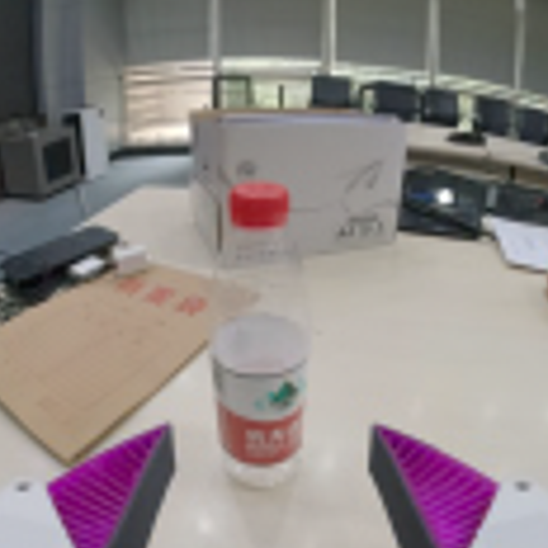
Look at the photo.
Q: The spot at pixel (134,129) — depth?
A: 504.3 centimetres.
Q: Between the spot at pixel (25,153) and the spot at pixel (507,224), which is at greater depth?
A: The spot at pixel (25,153).
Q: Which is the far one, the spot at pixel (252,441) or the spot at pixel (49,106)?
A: The spot at pixel (49,106).
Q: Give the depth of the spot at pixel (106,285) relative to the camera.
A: 57.0 centimetres.
